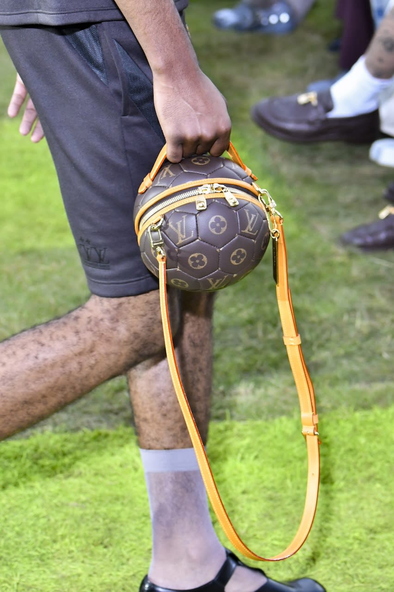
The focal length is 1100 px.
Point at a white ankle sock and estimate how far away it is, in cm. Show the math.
Pixel: (179, 521)
Opposite edges: (167, 450), (191, 588)
Apparent size = √((191 − 167)² + (588 − 450)²) = 140 px
Actual size ≈ 18.3 cm
Distance from the camera = focal length × actual size ÷ apparent size = 1100 × 18.3 ÷ 140 = 143.8 cm
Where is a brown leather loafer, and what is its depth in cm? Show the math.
Pixel: (312, 120)
Opposite edges: (252, 111), (378, 129)
Apparent size = √((378 − 252)² + (129 − 111)²) = 127 px
Actual size ≈ 30.8 cm
Distance from the camera = focal length × actual size ÷ apparent size = 1100 × 30.8 ÷ 127 = 266.8 cm
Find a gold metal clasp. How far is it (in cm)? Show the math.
Pixel: (269, 211)
Opposite edges: (256, 183), (278, 238)
Apparent size = √((278 − 256)² + (238 − 183)²) = 59 px
Actual size ≈ 7.0 cm
Distance from the camera = focal length × actual size ÷ apparent size = 1100 × 7.0 ÷ 59 = 130.5 cm
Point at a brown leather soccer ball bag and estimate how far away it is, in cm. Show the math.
Pixel: (217, 255)
Opposite edges: (190, 160), (291, 554)
Apparent size = √((291 − 190)² + (554 − 160)²) = 407 px
Actual size ≈ 46.6 cm
Distance from the camera = focal length × actual size ÷ apparent size = 1100 × 46.6 ÷ 407 = 125.9 cm
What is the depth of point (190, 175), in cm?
127.0
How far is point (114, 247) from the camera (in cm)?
134.2
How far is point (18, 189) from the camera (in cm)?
285.5
